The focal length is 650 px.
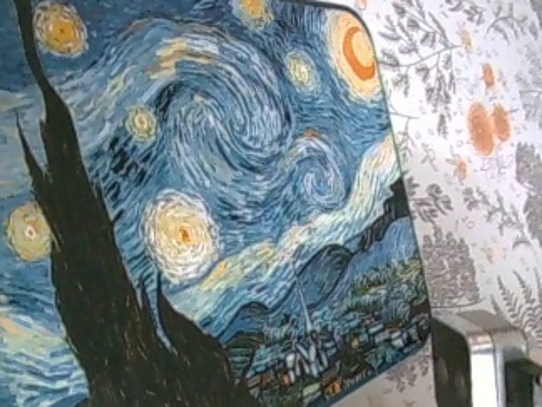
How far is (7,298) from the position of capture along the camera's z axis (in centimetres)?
13.1

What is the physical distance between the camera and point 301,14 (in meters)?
0.219

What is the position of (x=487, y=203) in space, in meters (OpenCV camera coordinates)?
(0.160, 0.000, 0.476)

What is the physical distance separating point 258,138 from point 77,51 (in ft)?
0.192

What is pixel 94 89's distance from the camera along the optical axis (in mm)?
155

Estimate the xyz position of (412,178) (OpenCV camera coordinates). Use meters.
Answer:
(0.088, -0.015, 0.404)

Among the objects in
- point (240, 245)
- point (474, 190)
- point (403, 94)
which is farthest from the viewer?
point (474, 190)

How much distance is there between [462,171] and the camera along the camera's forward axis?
1.492 ft

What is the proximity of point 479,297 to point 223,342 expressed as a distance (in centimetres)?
31.5

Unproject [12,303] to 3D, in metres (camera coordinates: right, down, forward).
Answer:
(-0.052, 0.020, 0.131)

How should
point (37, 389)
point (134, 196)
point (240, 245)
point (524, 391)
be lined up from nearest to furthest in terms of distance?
point (37, 389) < point (134, 196) < point (240, 245) < point (524, 391)

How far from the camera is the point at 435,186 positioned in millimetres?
424

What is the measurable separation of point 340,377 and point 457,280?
24.4 cm

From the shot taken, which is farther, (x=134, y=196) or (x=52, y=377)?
(x=134, y=196)

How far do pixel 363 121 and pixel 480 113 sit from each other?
0.957 feet

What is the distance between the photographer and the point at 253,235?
184 millimetres

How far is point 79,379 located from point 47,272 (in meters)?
0.024

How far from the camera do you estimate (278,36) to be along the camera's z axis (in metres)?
0.208

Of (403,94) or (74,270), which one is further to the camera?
(403,94)

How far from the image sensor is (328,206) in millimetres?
212

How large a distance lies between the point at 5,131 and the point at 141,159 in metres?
0.033

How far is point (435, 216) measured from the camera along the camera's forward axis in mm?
417

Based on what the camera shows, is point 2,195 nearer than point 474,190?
Yes
